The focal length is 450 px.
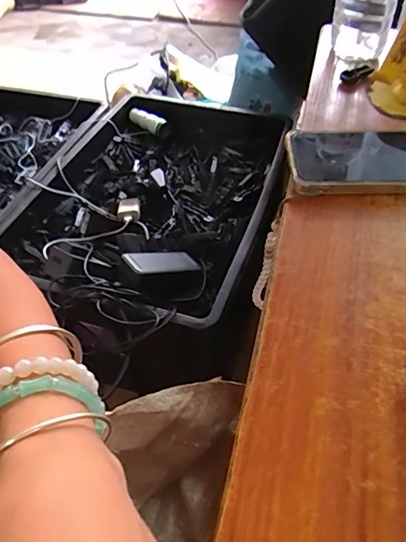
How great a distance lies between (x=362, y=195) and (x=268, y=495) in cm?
23.7

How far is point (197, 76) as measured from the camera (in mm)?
1353

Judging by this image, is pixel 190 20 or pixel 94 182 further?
pixel 190 20

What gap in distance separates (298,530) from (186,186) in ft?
2.50

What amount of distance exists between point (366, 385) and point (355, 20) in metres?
0.43

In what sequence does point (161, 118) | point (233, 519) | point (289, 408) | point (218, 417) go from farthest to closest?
point (161, 118) > point (218, 417) > point (289, 408) > point (233, 519)

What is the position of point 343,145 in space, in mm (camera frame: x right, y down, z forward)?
(205, -182, 626)

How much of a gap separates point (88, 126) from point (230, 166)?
1.092ft

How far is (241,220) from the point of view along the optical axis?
2.728ft

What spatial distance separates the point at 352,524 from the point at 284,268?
15.4cm

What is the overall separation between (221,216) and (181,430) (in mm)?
596

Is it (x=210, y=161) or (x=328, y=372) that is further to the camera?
(x=210, y=161)

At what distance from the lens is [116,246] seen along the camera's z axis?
798 millimetres

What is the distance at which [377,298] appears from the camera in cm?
28.6

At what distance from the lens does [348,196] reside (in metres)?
0.35

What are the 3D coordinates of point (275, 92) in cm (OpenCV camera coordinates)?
(17.1, -42.4, 102.4)

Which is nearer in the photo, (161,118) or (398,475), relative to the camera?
(398,475)

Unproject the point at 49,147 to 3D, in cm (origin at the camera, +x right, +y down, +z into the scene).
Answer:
(-33.4, -27.1, 98.0)

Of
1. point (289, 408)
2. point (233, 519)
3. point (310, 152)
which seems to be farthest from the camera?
point (310, 152)

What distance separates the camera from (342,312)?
28.1cm

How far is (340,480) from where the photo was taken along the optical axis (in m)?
0.22

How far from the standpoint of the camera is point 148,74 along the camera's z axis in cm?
126.1

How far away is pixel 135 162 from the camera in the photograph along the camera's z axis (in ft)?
3.17
